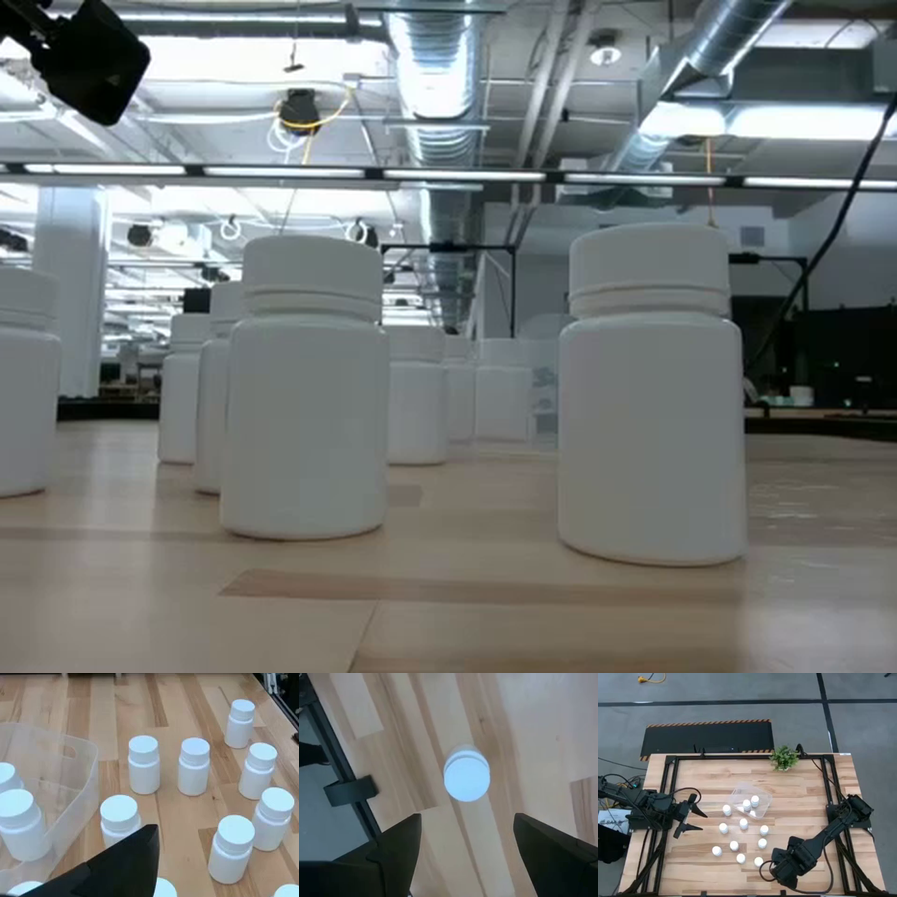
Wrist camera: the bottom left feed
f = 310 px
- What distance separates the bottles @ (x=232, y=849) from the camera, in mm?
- Approximately 284 mm.
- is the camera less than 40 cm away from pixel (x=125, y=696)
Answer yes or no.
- no
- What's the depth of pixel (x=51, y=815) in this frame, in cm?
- Roughly 40.3 cm from the viewpoint.
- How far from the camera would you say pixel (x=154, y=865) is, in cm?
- It's roughly 9.9 cm from the lens.
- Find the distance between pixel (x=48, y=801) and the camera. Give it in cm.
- That's 42.1 cm.
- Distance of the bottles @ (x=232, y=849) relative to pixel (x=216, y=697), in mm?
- ~425 mm
